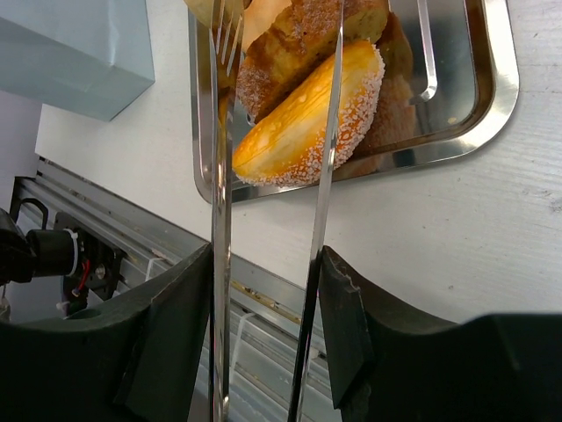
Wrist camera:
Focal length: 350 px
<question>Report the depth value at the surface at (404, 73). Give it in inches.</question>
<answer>8.7 in</answer>
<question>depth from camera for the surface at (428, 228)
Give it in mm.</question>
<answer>209 mm</answer>
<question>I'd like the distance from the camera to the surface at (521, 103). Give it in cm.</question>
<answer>18.3 cm</answer>
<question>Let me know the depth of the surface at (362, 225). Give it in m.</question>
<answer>0.236 m</answer>
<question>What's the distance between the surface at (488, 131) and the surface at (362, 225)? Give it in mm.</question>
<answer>93 mm</answer>
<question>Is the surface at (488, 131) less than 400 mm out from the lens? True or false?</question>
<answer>true</answer>
